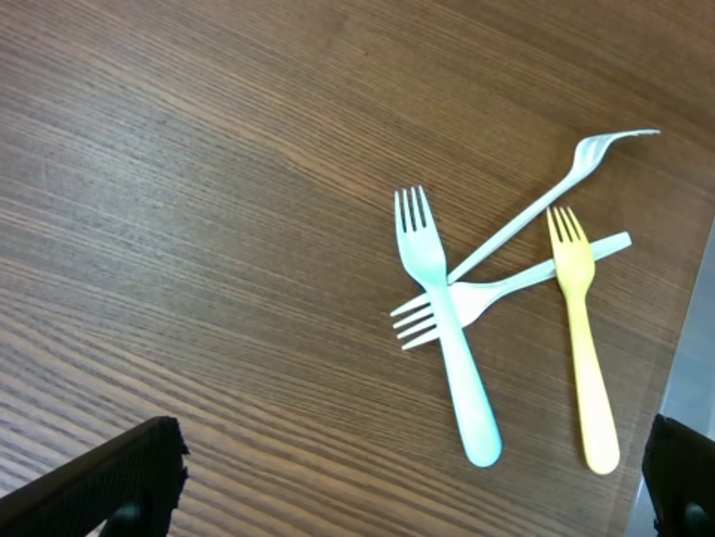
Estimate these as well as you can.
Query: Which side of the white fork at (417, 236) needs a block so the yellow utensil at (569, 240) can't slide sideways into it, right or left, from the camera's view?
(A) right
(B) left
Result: (A)
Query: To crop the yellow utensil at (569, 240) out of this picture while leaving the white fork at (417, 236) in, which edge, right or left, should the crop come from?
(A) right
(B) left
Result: (A)
